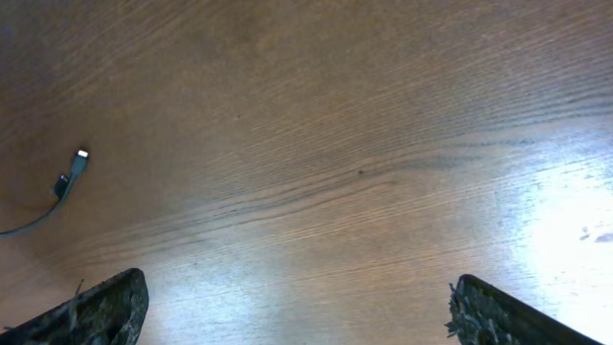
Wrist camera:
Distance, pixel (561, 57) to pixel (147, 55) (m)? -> 0.295m
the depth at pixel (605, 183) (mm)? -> 217mm
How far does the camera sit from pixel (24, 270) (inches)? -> 16.6in
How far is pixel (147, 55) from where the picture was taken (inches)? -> 10.2in
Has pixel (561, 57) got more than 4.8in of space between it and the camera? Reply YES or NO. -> YES
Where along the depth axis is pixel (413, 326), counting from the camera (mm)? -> 303mm
